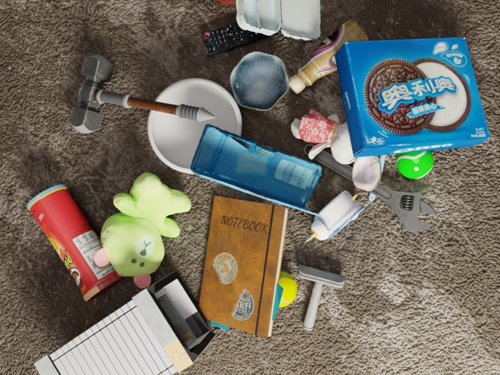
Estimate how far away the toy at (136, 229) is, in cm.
97.5
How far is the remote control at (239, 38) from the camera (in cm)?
101.2
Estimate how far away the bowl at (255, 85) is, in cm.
98.7
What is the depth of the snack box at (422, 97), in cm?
91.4
